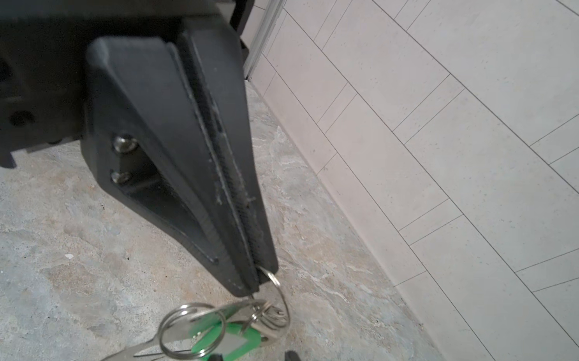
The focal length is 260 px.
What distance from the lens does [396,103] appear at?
63.7cm

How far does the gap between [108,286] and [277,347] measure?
0.26 metres

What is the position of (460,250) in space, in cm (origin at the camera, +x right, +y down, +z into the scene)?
(33.8, 13.7, 57.8)

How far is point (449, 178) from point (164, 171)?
0.61 m

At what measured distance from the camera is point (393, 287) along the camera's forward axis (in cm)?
63.3

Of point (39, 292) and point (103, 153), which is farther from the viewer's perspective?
point (39, 292)

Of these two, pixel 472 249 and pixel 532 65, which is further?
pixel 472 249

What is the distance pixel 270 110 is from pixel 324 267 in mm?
480

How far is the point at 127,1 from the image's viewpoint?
69 millimetres

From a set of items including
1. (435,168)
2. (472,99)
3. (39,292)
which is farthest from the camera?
(435,168)

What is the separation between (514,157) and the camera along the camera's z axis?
523mm

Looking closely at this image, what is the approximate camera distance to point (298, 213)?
23.67 inches

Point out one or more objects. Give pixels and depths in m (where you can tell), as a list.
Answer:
- marble desk (29, 269): 0.260 m
- keyring (226, 336)

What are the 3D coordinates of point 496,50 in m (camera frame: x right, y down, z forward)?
(0.334, -0.194, 0.531)

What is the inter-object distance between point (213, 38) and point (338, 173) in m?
0.67

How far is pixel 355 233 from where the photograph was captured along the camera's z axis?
0.68 meters

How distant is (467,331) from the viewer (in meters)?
0.57

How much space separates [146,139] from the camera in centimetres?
7.1
